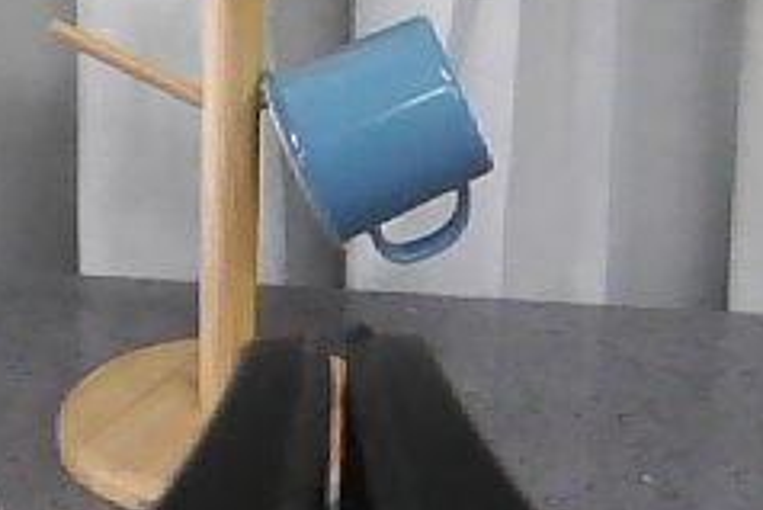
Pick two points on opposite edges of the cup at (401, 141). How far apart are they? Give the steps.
Real size ~ 6.8 cm
Edges: (299, 185), (470, 112)
Size in the image = sqrt((470 - 299)**2 + (185 - 112)**2) = 186 px
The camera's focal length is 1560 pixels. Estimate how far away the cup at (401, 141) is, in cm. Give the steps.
Distance = focal length * real size / size in the image = 1560 * 6.8 / 186 = 57.0 cm
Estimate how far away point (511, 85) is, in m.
0.722
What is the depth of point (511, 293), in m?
0.760
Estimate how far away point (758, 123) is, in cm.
72.6
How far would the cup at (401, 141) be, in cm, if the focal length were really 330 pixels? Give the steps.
Distance = focal length * real size / size in the image = 330 * 6.8 / 186 = 12.1 cm
